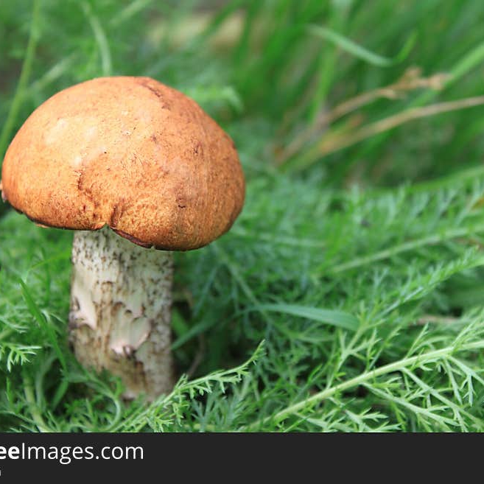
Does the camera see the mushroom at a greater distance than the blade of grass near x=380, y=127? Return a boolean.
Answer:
False
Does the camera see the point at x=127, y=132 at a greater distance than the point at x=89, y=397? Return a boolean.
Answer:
False
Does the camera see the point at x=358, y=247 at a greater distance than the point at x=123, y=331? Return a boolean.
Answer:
True
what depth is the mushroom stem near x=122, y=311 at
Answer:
9.1 inches.
